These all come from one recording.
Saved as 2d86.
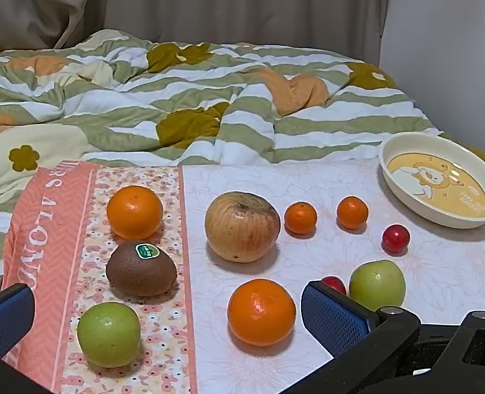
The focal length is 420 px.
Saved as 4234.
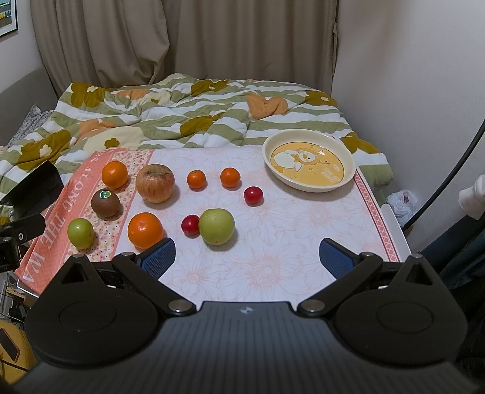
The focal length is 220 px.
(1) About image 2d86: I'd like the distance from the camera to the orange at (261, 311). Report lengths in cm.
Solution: 32.5 centimetres
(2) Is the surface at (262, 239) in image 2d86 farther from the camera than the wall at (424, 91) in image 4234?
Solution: Nope
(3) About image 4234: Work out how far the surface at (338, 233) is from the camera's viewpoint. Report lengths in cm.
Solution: 35.6 centimetres
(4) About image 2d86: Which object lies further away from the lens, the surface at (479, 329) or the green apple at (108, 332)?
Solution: The green apple at (108, 332)
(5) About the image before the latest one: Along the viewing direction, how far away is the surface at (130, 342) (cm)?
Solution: 29.5 centimetres
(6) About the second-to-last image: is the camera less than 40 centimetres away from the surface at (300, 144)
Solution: Nope
